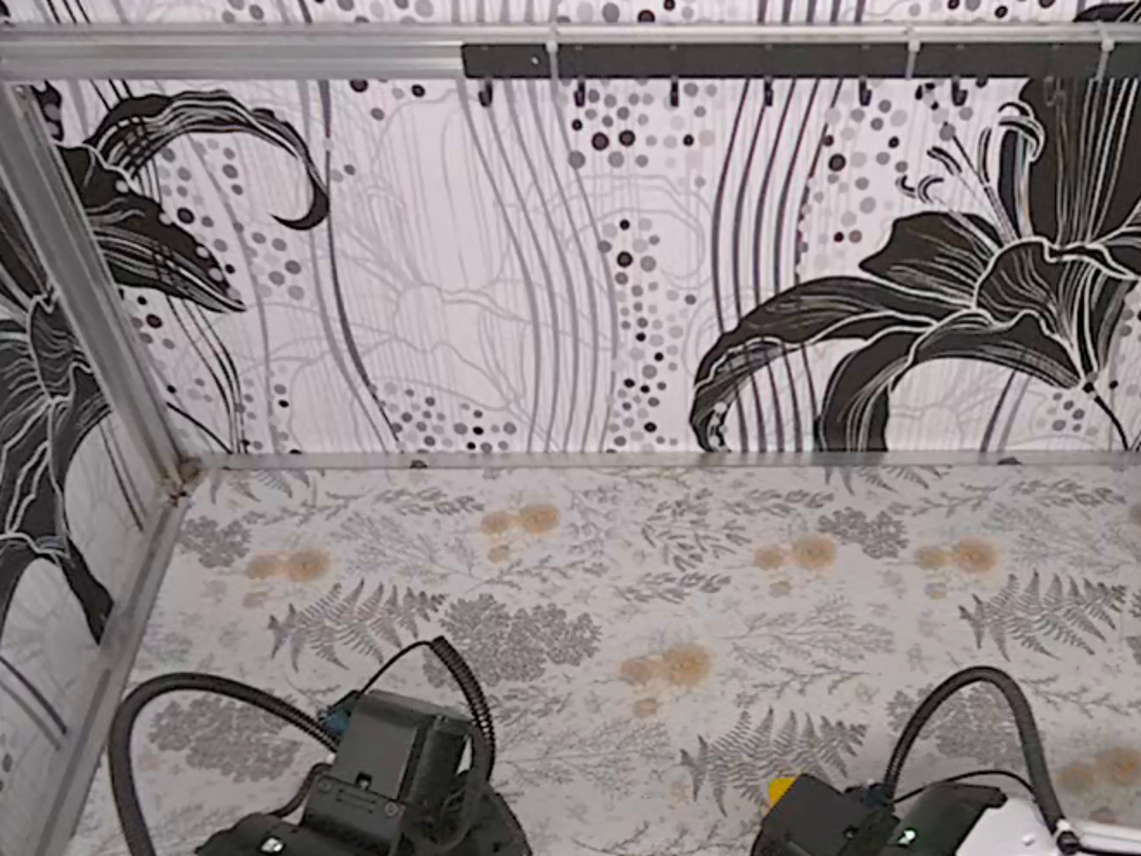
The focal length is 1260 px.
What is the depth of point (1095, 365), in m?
1.20
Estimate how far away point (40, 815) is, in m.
1.06
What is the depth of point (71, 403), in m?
1.11
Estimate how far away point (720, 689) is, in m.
1.07
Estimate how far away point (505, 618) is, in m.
1.11
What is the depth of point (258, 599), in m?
1.14
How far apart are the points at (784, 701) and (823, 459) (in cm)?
30.8
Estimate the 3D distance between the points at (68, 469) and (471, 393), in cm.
36.0
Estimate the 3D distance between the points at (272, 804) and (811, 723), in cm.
43.7
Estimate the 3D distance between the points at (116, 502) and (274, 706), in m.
0.58
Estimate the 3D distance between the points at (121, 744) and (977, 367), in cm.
85.2
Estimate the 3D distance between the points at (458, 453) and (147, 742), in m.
0.41
